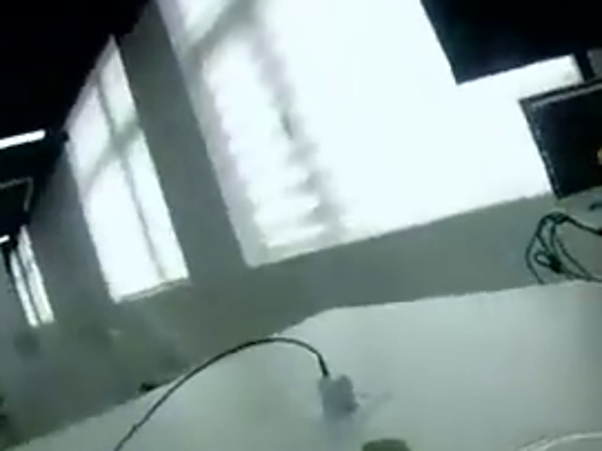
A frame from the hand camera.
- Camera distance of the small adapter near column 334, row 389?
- About 0.57 m
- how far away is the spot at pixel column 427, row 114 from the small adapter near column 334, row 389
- About 1.15 m
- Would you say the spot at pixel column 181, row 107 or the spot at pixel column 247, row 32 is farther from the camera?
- The spot at pixel column 181, row 107
